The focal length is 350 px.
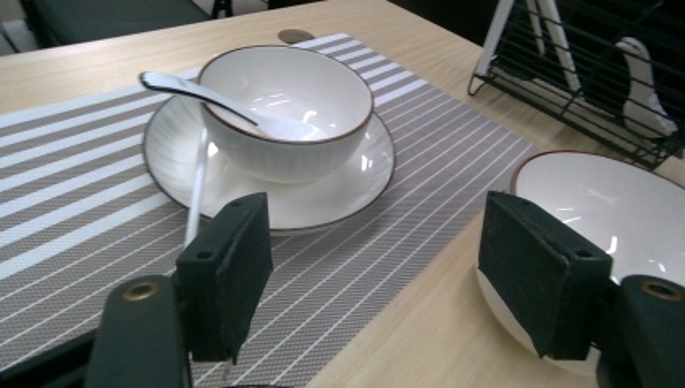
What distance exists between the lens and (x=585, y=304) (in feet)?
0.223

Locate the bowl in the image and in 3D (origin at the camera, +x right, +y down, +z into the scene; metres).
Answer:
[291, 101], at (-0.040, -0.073, 0.276)

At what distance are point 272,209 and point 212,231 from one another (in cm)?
16.8

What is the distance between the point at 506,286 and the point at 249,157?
0.517 feet

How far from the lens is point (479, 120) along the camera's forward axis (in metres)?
0.390

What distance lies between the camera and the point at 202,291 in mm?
67

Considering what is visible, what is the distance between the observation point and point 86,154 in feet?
0.850

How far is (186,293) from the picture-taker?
6.8 cm

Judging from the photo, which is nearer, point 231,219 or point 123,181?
point 231,219

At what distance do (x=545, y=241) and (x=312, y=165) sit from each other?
154 millimetres

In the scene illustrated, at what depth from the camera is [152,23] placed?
2.854ft

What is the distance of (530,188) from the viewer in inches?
8.13

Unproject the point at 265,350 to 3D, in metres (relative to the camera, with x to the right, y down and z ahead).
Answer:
(-0.042, 0.084, 0.189)

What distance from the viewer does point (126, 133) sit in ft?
0.922

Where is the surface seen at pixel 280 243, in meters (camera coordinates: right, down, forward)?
(-0.042, 0.033, 0.236)

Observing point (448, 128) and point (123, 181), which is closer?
point (123, 181)

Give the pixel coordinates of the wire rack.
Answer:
(566,97)

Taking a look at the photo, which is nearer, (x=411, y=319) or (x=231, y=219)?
(x=231, y=219)

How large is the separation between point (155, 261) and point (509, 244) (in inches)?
7.91
